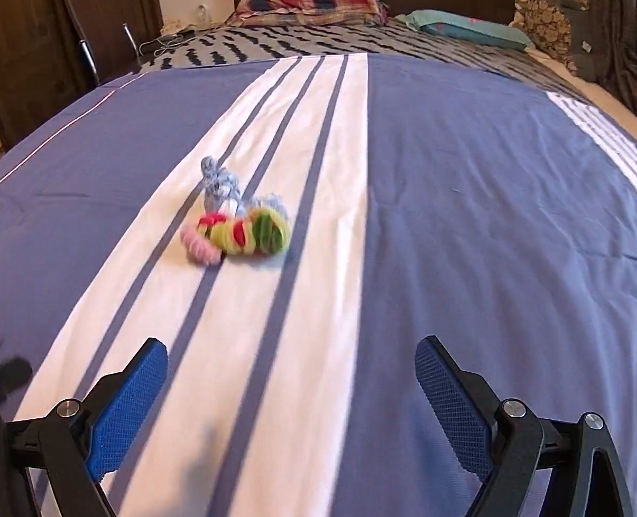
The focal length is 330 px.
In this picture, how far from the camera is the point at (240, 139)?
35.1 centimetres
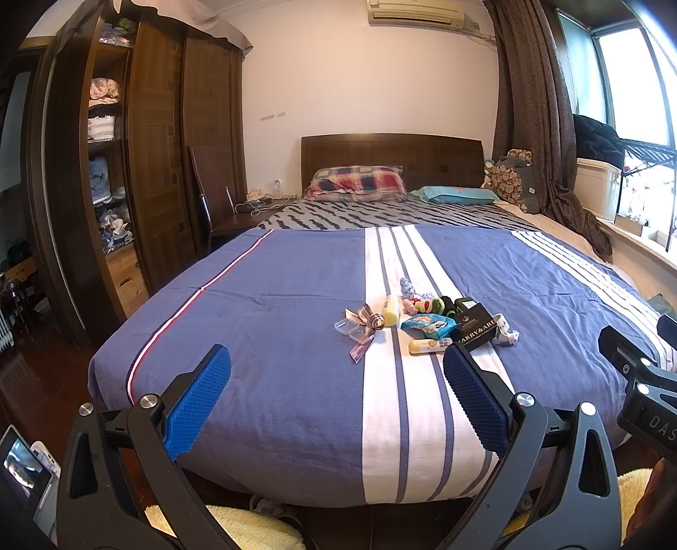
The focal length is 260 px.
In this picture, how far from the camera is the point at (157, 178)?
114.8 centimetres
